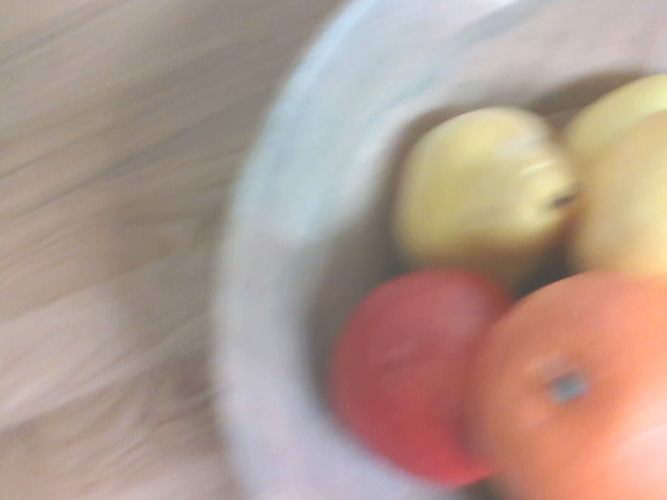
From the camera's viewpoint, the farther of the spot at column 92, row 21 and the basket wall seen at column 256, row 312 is the spot at column 92, row 21.
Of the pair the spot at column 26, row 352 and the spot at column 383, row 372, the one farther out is the spot at column 26, row 352.
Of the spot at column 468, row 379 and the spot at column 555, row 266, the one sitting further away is the spot at column 555, row 266.
